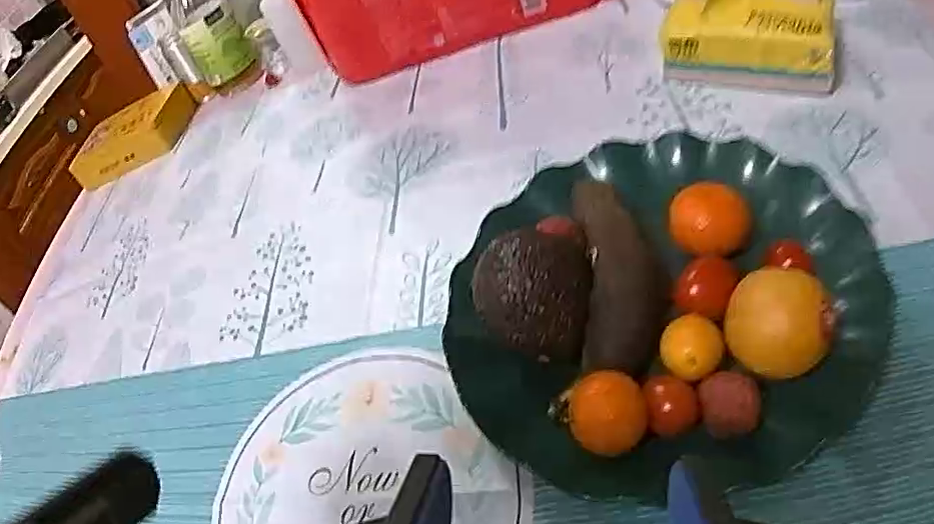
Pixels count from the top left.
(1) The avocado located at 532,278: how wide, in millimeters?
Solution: 60 millimeters
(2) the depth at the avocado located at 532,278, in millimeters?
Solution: 302 millimeters or so.
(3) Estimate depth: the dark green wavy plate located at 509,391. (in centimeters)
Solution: Looks like 31.4 centimeters.
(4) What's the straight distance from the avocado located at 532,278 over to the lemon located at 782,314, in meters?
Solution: About 0.121 meters.
